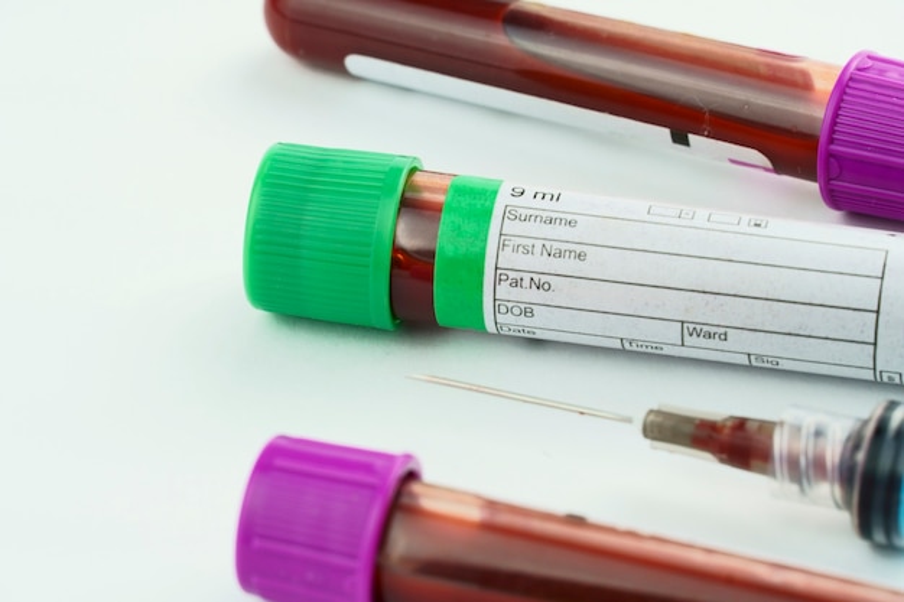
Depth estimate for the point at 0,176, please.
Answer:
~287 mm
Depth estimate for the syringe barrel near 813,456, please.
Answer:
~232 mm
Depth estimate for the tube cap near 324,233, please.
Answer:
~257 mm
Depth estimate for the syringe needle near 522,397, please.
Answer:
~251 mm
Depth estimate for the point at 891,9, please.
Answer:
~300 mm
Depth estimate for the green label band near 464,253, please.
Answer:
~254 mm
